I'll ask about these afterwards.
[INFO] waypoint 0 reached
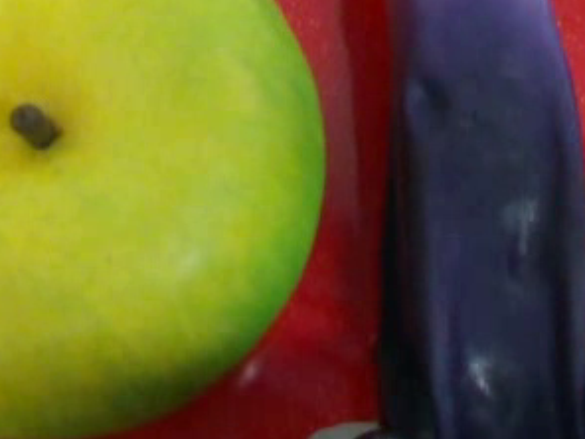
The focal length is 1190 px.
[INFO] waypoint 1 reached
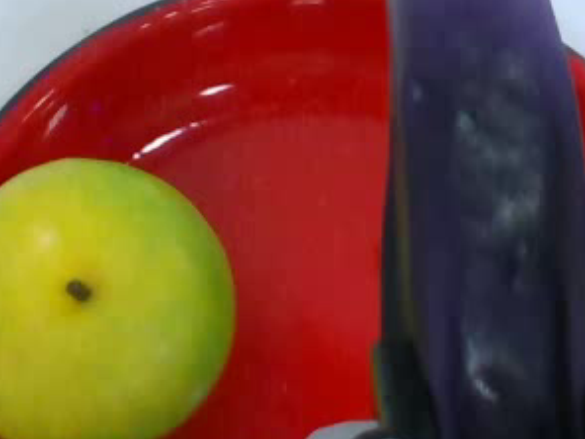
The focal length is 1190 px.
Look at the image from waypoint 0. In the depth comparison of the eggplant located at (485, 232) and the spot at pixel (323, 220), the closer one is the eggplant located at (485, 232).
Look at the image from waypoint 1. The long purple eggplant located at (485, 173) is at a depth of 17cm.
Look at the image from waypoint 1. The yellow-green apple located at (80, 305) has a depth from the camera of 31cm.
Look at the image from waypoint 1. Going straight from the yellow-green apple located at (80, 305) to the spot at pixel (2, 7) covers 15cm.
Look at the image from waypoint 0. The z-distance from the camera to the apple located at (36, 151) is 16cm.
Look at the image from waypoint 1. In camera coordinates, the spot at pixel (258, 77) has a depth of 39cm.
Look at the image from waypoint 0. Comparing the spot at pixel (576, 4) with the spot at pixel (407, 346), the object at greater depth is the spot at pixel (576, 4).
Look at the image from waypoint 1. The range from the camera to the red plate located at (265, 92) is 39cm.
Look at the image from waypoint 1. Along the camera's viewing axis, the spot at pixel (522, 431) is 16cm out.
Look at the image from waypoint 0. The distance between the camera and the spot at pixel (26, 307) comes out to 15cm.
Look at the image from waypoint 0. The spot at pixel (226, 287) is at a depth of 16cm.
